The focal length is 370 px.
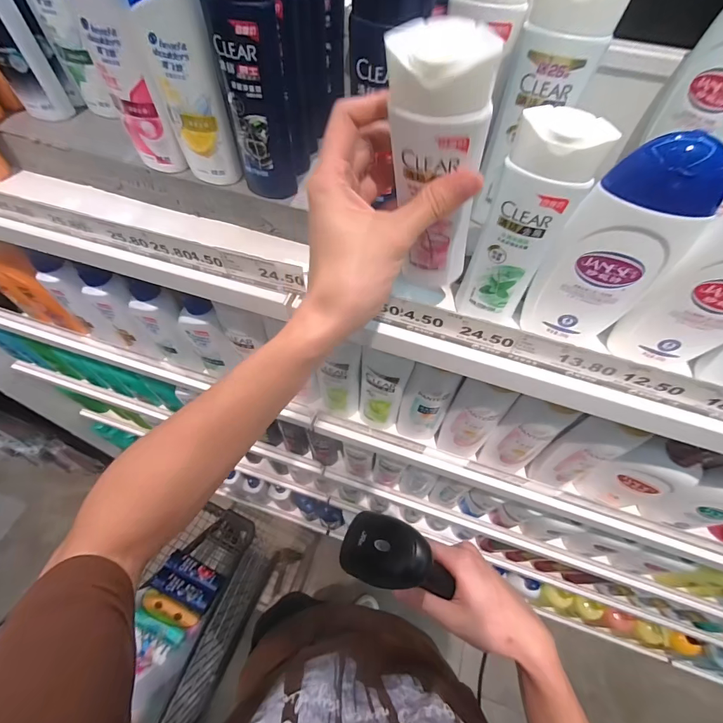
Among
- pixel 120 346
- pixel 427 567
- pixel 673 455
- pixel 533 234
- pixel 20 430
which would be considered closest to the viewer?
pixel 533 234

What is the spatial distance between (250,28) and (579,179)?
25.0cm

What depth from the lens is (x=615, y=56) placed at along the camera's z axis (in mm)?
386

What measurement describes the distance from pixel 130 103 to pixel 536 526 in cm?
88.9

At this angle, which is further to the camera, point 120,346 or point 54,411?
point 54,411

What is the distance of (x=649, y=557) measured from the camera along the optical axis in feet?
2.167

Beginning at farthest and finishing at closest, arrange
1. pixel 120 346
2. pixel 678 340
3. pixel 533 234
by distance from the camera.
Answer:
pixel 120 346 > pixel 678 340 > pixel 533 234

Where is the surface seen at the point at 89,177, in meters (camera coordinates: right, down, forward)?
(-0.319, -0.215, 0.441)

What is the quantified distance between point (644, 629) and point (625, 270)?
130.9 cm

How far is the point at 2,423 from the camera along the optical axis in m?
1.031

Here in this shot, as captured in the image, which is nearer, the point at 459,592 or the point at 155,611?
the point at 459,592

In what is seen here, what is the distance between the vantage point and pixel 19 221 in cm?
41.3

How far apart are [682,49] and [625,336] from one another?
0.271m

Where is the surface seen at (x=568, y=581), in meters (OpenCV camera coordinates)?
(0.567, 0.605, 1.012)

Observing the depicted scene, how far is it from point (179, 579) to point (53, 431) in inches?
24.44

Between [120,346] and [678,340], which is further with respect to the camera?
[120,346]

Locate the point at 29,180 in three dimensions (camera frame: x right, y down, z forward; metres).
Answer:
(-0.393, -0.213, 0.443)

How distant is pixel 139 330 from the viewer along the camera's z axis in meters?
0.580

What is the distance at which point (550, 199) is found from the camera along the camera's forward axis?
0.813ft

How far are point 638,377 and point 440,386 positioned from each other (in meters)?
0.225

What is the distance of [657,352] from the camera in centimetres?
31.8

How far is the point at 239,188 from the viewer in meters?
0.388

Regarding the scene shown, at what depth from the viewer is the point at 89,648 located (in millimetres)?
225
